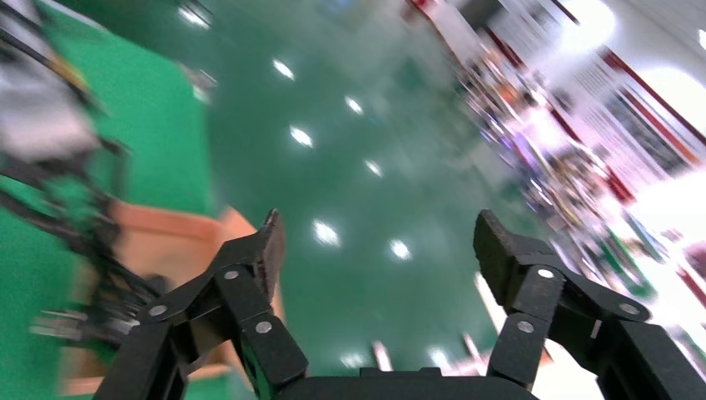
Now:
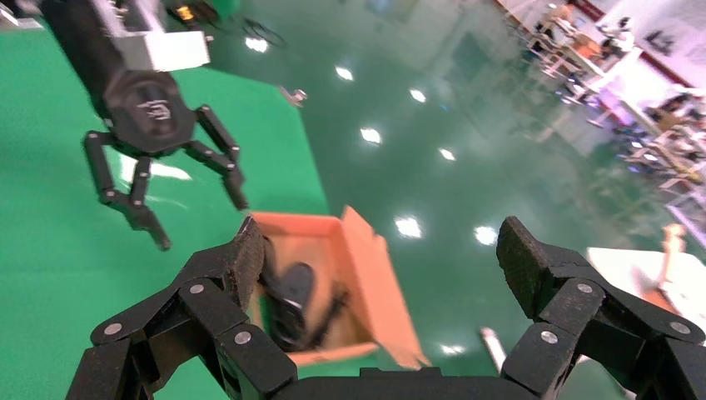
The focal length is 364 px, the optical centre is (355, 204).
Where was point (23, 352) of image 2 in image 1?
out of view
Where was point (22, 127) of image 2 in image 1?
out of view
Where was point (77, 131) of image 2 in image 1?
out of view
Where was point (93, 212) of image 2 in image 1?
out of view
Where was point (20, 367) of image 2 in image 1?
out of view
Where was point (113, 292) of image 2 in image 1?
out of view
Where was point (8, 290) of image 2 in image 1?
out of view
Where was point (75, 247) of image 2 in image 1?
out of view
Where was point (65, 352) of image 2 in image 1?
out of view
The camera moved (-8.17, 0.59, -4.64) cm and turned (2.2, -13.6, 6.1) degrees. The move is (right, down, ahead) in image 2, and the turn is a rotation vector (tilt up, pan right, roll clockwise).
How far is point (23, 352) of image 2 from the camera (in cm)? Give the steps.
Same point in image 1: out of view, so can't triangulate
Estimated depth ≈ 40.9 cm
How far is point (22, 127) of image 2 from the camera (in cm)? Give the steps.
Same point in image 1: out of view, so can't triangulate
Estimated depth ≈ 56.6 cm
